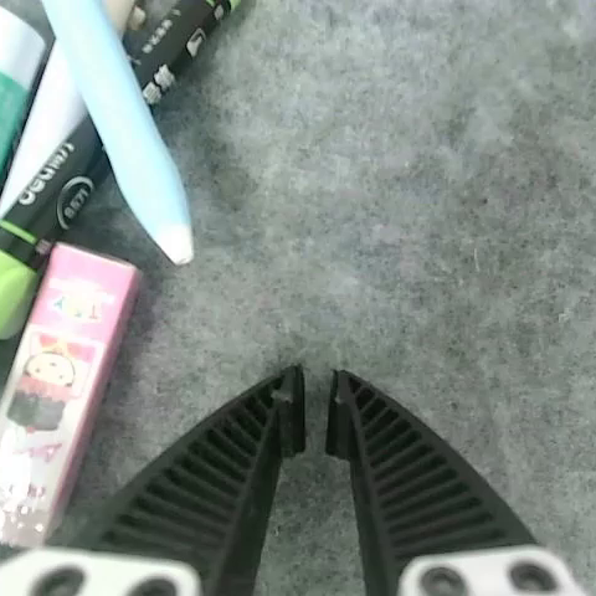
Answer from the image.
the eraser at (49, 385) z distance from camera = 4.6 inches
